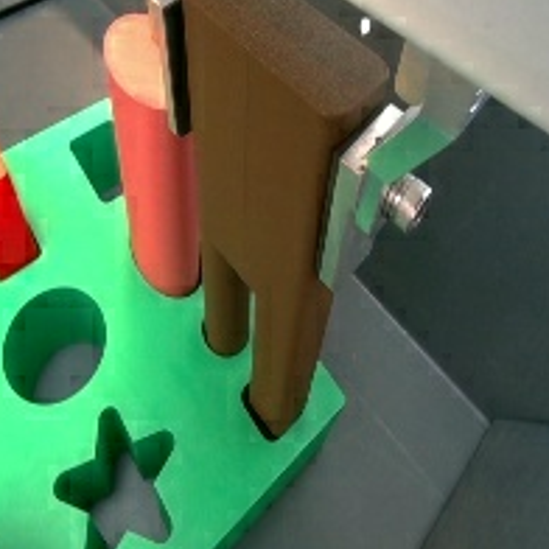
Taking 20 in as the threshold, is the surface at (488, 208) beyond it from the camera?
no
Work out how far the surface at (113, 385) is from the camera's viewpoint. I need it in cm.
approximately 22.1 cm
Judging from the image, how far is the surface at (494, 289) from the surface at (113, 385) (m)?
approximately 0.223 m
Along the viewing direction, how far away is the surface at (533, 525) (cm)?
approximately 23.6 cm
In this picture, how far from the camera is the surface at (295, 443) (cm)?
approximately 22.3 cm
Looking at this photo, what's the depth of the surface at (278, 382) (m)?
approximately 0.184 m
